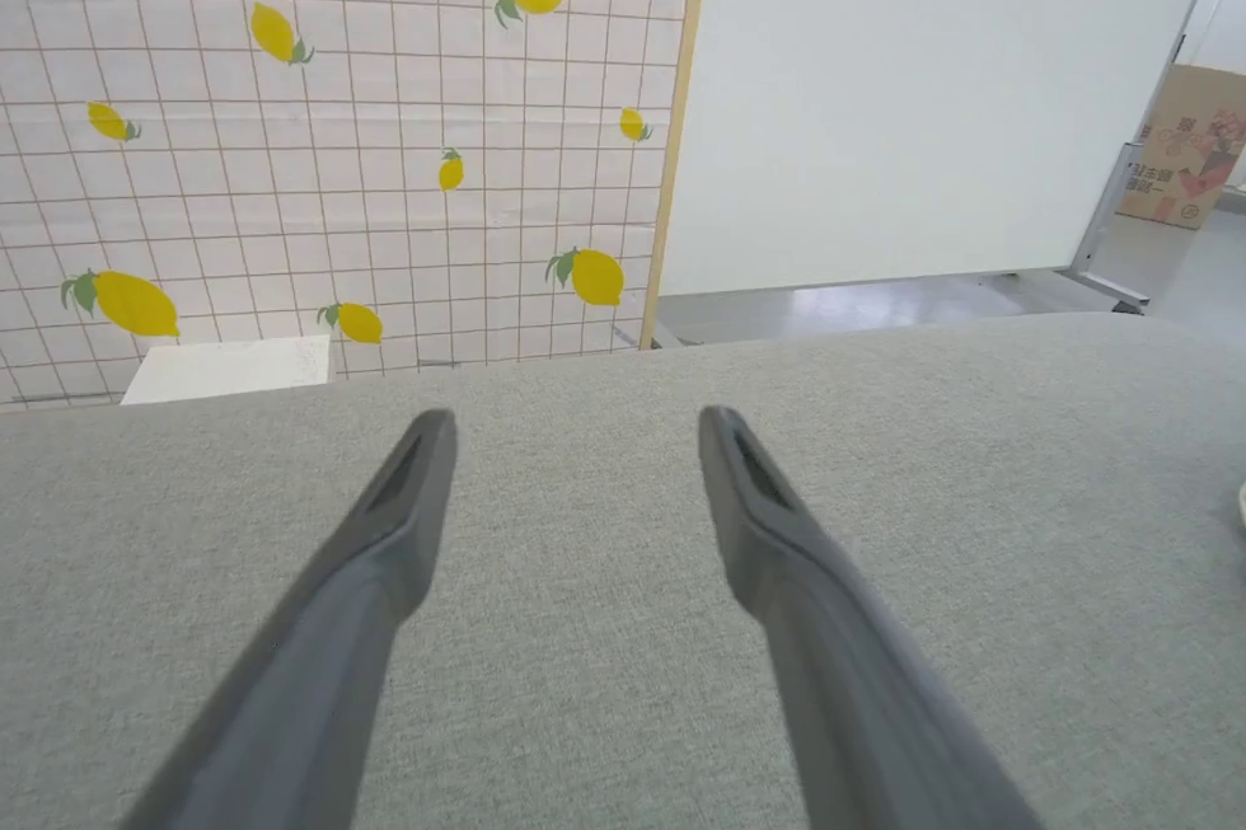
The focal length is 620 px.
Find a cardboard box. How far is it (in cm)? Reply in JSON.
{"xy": [1207, 113], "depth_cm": 197.3}
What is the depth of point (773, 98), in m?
1.021
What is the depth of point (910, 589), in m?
0.230
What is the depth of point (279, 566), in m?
0.227
